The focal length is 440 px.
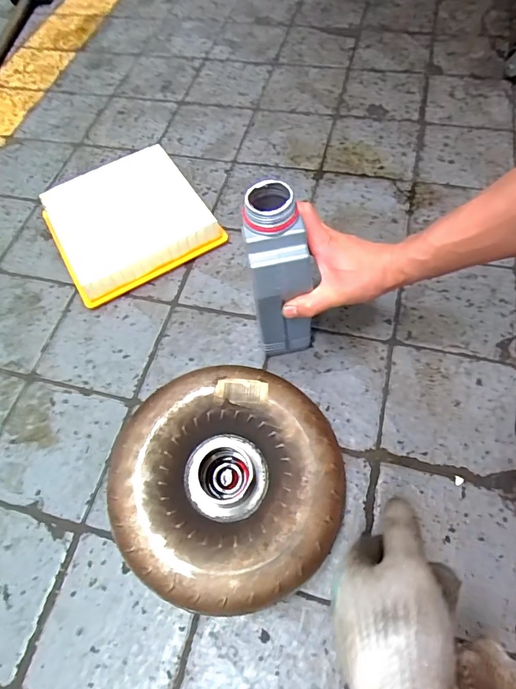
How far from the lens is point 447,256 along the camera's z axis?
43.2cm

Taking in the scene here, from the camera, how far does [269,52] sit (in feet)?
3.031

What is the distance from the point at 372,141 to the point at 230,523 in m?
0.666

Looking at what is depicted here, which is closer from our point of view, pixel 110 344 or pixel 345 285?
pixel 345 285

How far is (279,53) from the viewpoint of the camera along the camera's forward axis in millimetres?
918

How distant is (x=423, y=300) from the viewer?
0.596m

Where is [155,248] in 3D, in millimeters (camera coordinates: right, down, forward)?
(-147, -137, 623)

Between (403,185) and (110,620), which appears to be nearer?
(110,620)

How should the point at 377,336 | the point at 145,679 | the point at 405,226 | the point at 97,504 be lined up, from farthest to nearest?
the point at 405,226, the point at 377,336, the point at 97,504, the point at 145,679

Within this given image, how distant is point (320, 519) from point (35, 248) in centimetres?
60.2

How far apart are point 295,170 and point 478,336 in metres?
0.406

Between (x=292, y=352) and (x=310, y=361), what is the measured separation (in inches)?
1.05

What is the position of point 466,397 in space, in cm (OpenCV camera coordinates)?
(25.3, 6.5, 52.8)

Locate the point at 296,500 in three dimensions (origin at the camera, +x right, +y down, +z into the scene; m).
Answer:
(0.036, 0.145, 0.405)

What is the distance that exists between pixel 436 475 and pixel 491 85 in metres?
0.752

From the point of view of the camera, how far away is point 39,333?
61.8 cm

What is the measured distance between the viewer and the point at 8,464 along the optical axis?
0.530m

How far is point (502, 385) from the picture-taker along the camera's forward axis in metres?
0.532

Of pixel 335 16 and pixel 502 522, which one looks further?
pixel 335 16

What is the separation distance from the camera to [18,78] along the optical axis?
94.2 centimetres

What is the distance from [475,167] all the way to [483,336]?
0.325 metres

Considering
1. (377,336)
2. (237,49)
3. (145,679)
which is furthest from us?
(237,49)

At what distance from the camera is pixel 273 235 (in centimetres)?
42.6
